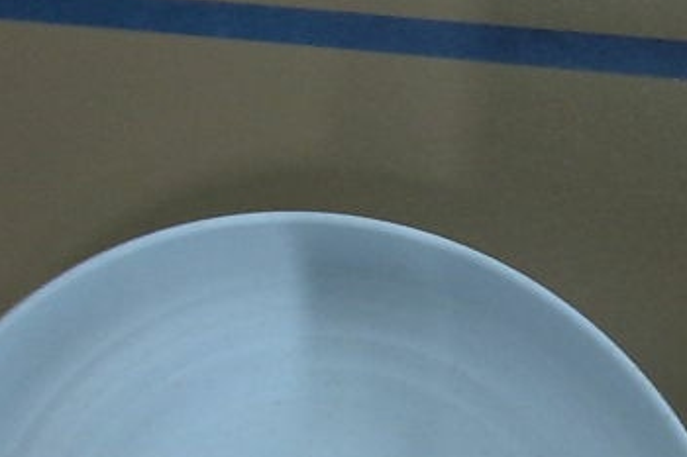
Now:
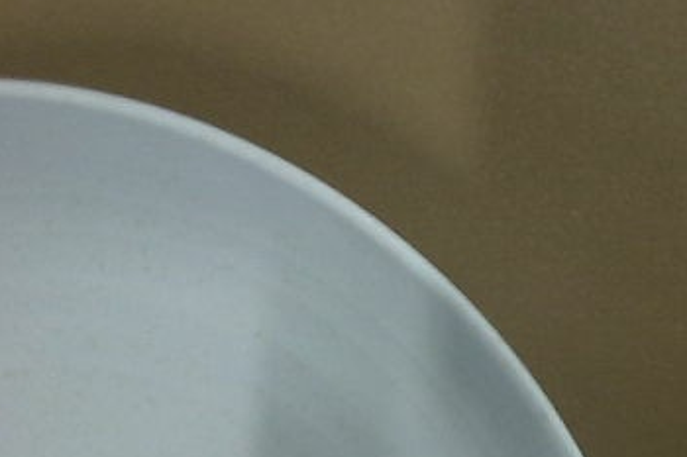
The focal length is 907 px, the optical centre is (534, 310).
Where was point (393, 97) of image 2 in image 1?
[459, 202]
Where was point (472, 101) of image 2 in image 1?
[520, 205]
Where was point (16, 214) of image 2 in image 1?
[169, 297]
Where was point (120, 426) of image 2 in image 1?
out of view
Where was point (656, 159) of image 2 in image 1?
[664, 250]
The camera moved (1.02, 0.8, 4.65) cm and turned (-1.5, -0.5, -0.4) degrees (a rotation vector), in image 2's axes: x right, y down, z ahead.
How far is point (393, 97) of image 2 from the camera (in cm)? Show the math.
In image 1: (459, 202)
Lens distortion: small
With the camera's turn undone = (459, 202) rotated by (1.5, 0.5, 0.4) degrees = (468, 177)
Shift in y = 177 − 97 = 80 px
Pixels from centre = 177 − 310 = -133 px
Depth = (focal length × move down − pixels from centre × move ahead) ÷ shift = (907 × 0.8 − (-133) × 4.65) ÷ 80 = (725.6 − (-618.45)) ÷ 80 = 1344.05 ÷ 80 = 16.8 cm
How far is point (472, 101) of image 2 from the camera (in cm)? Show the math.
In image 1: (520, 205)
Lens distortion: small
With the camera's turn undone = (520, 205) rotated by (1.5, 0.5, 0.4) degrees = (529, 181)
Shift in y = 181 − 101 = 80 px
Pixels from centre = 181 − 310 = -129 px
Depth = (focal length × move down − pixels from centre × move ahead) ÷ shift = (907 × 0.8 − (-129) × 4.65) ÷ 80 = (725.6 − (-599.85)) ÷ 80 = 1325.45 ÷ 80 = 16.6 cm
